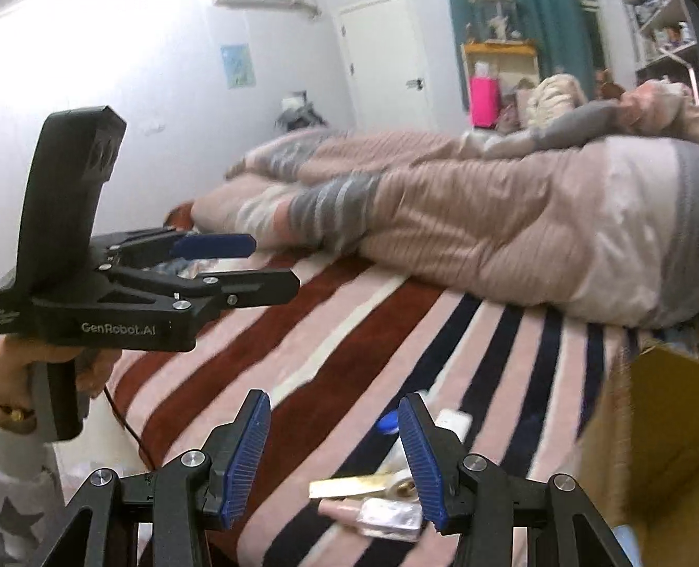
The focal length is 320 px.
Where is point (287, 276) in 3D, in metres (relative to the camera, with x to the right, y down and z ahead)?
(-0.031, -0.004, 0.162)

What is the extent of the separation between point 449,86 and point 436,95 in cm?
17.3

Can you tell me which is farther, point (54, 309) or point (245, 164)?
point (245, 164)

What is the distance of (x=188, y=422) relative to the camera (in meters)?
0.331

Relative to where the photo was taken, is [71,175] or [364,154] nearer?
[71,175]

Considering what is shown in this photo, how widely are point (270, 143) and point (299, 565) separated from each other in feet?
2.972

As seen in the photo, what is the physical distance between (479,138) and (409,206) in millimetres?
178

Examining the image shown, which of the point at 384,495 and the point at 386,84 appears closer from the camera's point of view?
the point at 384,495

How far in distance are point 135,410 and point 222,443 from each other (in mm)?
404

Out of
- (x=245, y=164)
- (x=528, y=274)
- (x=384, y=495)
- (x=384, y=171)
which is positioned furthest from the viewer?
(x=245, y=164)

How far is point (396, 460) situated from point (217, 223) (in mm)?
693

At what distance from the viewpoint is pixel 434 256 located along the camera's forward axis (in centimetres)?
49.4

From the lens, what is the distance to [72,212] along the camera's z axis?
9.8cm

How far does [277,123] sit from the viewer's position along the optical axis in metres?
2.322

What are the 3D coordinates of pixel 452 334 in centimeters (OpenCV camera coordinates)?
(14.1, 6.6, 41.7)

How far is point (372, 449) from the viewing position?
0.943ft

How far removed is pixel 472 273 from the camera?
468mm

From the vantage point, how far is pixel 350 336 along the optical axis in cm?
43.4

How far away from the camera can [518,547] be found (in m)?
0.169

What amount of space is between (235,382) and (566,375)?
0.423m

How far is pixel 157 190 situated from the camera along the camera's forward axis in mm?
1838

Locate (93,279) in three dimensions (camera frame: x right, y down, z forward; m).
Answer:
(-0.117, -0.006, 0.113)

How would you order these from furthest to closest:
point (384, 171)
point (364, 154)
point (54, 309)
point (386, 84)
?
point (386, 84), point (364, 154), point (384, 171), point (54, 309)
